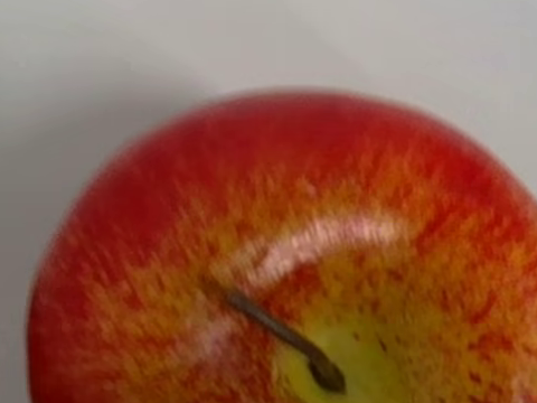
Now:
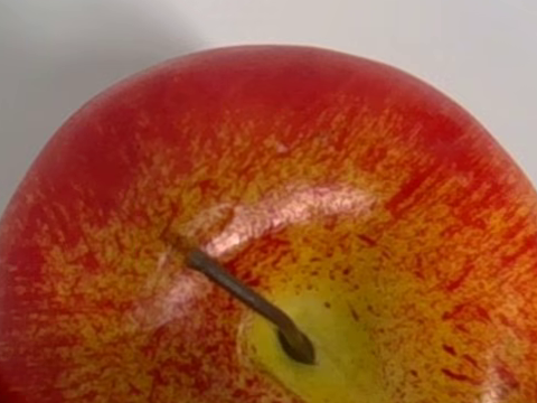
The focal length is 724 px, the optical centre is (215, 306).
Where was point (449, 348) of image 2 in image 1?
moved
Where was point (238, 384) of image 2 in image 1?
moved
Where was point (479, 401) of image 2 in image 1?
moved
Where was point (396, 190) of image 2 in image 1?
moved
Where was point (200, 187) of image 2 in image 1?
moved
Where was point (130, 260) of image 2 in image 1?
moved
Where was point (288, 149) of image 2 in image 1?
moved
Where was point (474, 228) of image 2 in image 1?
moved
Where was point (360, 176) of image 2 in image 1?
moved
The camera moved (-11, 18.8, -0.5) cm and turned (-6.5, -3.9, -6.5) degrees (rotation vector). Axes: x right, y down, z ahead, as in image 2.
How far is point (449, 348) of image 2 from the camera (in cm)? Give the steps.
In image 1: it moved, so can't triangulate
Depth by eye ≈ 7.9 cm
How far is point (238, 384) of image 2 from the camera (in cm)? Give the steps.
In image 1: it moved, so can't triangulate
Depth by eye ≈ 7.9 cm
